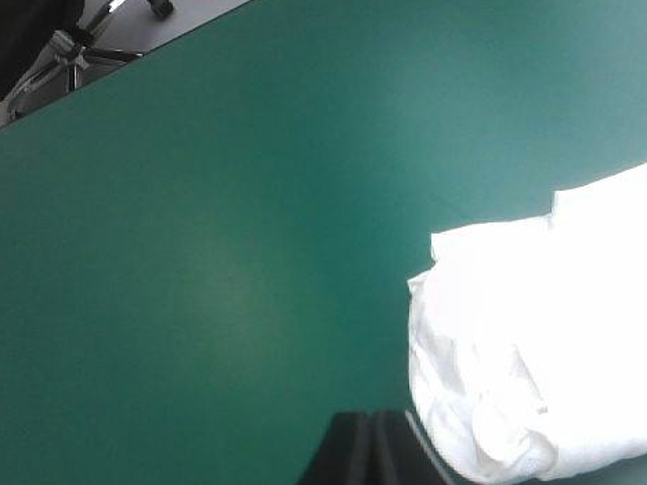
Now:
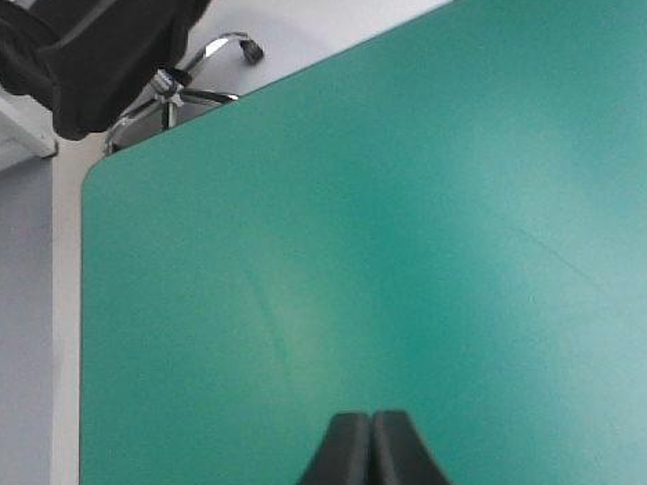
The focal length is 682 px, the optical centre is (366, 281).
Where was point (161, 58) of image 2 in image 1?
[56, 19]
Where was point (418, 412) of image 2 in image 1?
[337, 401]
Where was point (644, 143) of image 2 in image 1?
[555, 102]
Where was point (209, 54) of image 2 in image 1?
[113, 10]
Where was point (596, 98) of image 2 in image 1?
[505, 55]
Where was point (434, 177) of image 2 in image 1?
[342, 148]
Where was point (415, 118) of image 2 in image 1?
[318, 83]
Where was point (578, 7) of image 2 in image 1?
out of view
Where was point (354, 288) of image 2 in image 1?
[264, 272]
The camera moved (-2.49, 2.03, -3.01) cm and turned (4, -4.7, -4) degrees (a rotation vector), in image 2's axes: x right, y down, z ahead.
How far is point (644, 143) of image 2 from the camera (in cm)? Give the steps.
In image 1: (555, 102)
Lens distortion: small
Corrected for the turn = (555, 102) rotated by (-4, 4.7, 4) degrees = (624, 164)
Shift in y = 164 - 143 = 21 px
Pixels from centre = 164 - 281 = -117 px
Depth = (focal length * move down - pixels from centre * move ahead) / shift = (682 * 2.03 - (-117) * (-3.01)) / 21 = (1384.46 - 352.17) / 21 = 1032.29 / 21 = 49.2 cm
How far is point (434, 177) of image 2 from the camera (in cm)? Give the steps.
In image 1: (342, 148)
Lens distortion: small
Corrected for the turn = (342, 148) rotated by (-4, 4.7, 4) degrees = (406, 197)
Shift in x = 406 - 434 = -28 px
Pixels from centre = 406 - 366 = 40 px
Depth = (focal length * move right - pixels from centre * move ahead) / shift = (682 * (-2.49) - 40 * (-3.01)) / (-28) = (-1698.18 - (-120.4)) / (-28) = -1577.78 / (-28) = 56.3 cm
